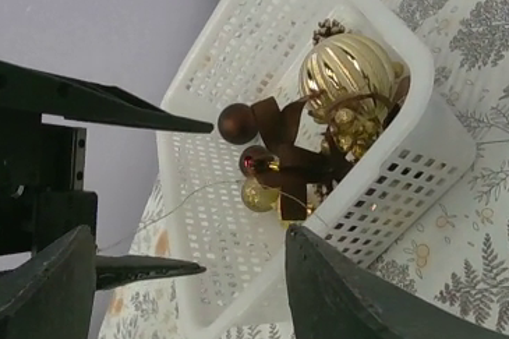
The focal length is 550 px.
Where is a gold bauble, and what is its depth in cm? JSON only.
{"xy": [347, 64], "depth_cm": 41.4}
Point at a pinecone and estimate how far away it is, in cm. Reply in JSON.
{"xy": [329, 23], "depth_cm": 51.4}
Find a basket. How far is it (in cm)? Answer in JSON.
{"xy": [246, 57], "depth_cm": 61.5}
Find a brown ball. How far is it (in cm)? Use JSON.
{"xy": [236, 126], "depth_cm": 60.6}
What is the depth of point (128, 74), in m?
0.94
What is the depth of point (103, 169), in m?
0.94
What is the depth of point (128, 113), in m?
0.28
